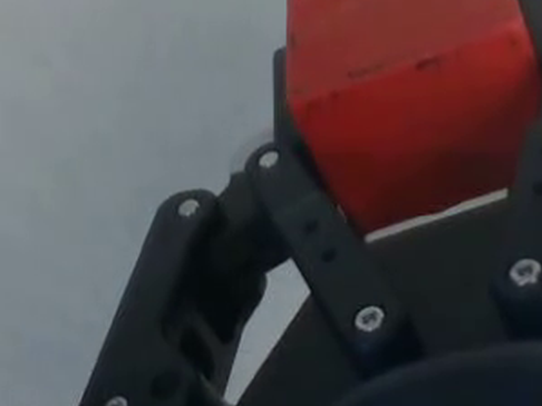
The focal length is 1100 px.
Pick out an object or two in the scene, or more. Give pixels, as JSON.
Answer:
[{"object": "cube", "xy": [412, 86]}]

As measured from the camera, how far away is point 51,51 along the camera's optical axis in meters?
0.419

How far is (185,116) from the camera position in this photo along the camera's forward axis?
1.418 ft

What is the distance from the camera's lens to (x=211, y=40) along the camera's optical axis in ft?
1.351

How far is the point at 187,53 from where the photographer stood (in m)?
0.416

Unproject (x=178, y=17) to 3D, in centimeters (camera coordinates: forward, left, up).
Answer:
(40.7, 3.4, 6.9)

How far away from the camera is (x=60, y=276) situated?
0.485 meters

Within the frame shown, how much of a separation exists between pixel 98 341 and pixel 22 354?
0.122 ft

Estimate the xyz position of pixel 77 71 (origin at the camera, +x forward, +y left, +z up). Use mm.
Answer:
(423, 74, 50)

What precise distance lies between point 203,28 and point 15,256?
0.465 feet

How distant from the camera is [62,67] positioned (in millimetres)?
422

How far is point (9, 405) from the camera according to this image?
535 mm

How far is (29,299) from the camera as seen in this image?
1.620 ft
